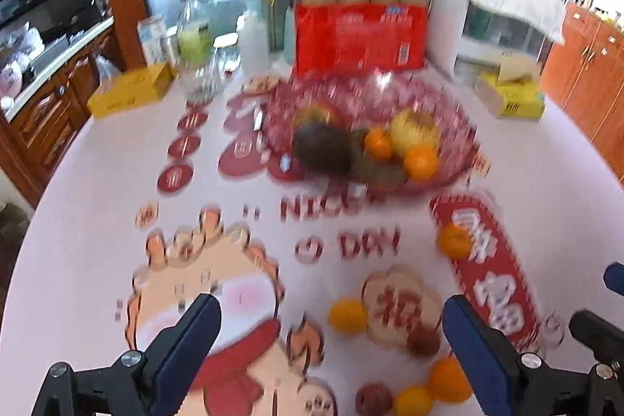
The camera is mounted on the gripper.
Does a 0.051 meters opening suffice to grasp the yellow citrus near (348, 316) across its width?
yes

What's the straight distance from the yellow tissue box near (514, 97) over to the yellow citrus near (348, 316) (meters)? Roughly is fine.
The Euclidean distance from the yellow tissue box near (514, 97) to the yellow citrus near (348, 316) measures 0.51 meters.

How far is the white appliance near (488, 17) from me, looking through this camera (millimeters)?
The depth of the white appliance near (488, 17) is 414 millimeters.

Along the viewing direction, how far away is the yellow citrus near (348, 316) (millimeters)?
In camera coordinates, the yellow citrus near (348, 316) has a depth of 237 millimeters.

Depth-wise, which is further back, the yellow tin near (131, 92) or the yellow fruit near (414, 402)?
Between the yellow tin near (131, 92) and the yellow fruit near (414, 402), the one lying at greater depth is the yellow tin.

